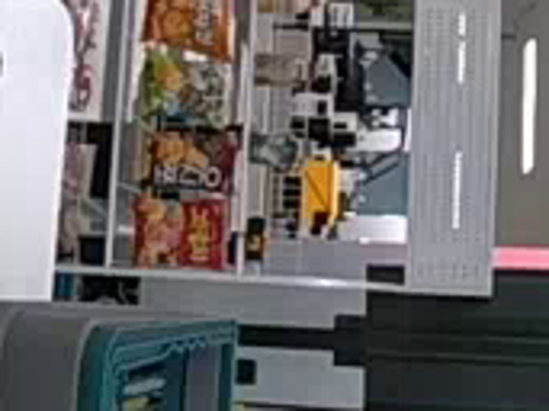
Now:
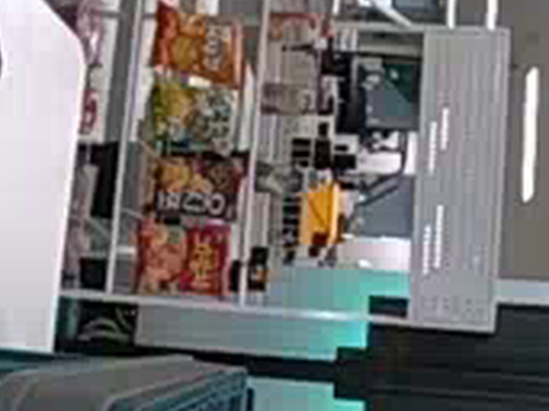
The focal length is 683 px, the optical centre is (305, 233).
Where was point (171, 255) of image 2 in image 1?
[169, 229]
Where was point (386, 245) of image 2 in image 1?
[388, 223]
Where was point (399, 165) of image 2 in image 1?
[399, 142]
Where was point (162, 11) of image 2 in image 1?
out of view
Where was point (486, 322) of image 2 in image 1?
[483, 287]
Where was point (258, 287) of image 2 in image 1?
[255, 257]
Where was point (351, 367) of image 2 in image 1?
[350, 334]
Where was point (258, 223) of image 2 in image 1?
[254, 194]
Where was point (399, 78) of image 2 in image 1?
[396, 53]
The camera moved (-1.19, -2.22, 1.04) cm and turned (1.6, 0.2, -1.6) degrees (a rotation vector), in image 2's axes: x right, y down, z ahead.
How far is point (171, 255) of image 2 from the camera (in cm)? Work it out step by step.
In image 1: (169, 229)
Lens distortion: small
Without the rotation = (169, 229) rotated by (-1.6, -0.2, 1.6) degrees = (166, 244)
Disparity in y = 244 - 255 = -11 px
Pixels from centre = 244 - 233 = 11 px
Depth = (focal length * move down - pixels from centre * move ahead) / disparity = (683 * (-2.22) - 11 * 1.04) / (-11) = (-1516.26 - 11.44) / (-11) = -1527.7 / (-11) = 138.9 cm
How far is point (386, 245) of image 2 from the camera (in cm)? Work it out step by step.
In image 1: (388, 223)
Lens distortion: small
Without the rotation = (388, 223) rotated by (-1.6, -0.2, 1.6) degrees = (386, 244)
Disparity in y = 244 - 245 = -1 px, too small to triangulate
Estimated depth: about 497.2 cm
